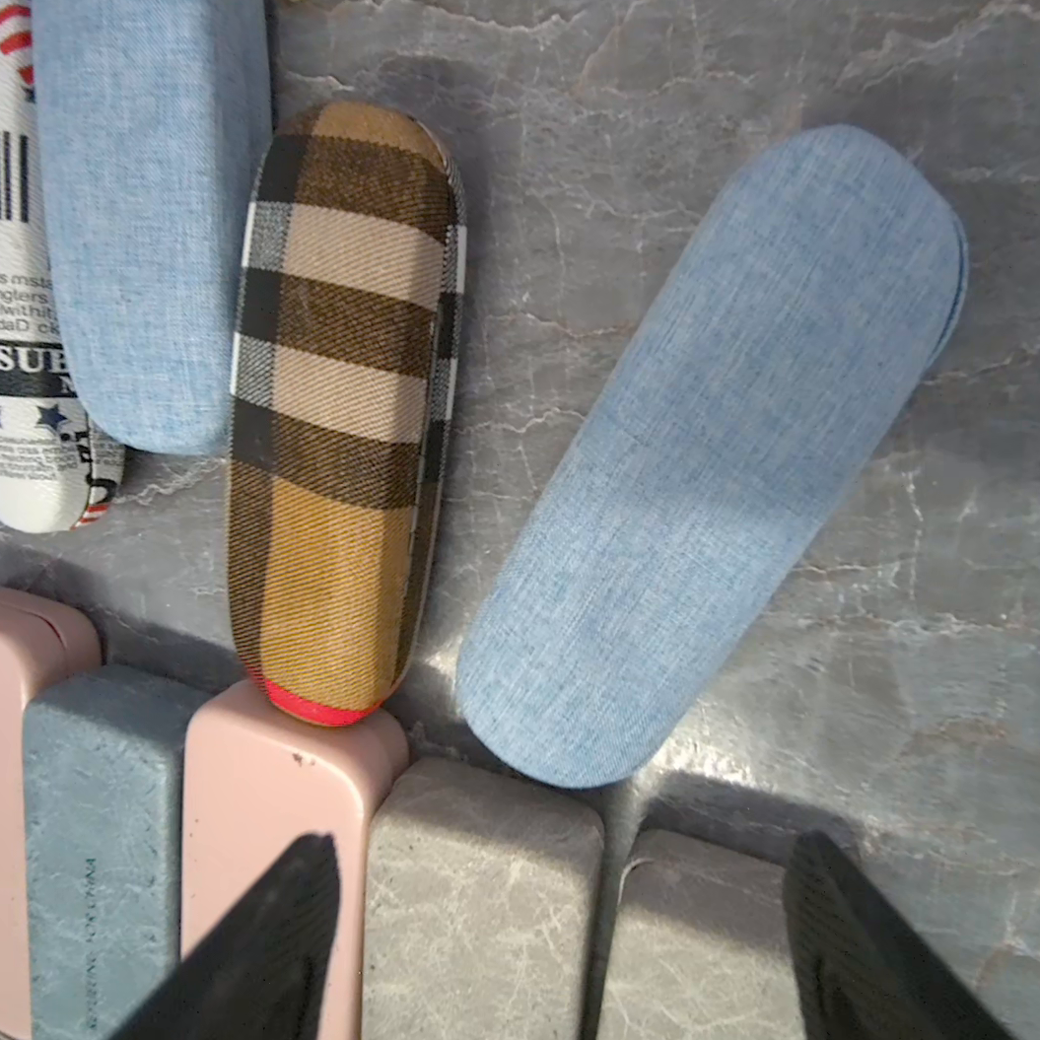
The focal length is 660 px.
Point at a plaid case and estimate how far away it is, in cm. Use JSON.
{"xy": [355, 215], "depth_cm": 15.8}
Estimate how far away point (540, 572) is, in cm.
16.0
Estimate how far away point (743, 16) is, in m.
0.160
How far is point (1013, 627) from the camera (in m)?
0.162
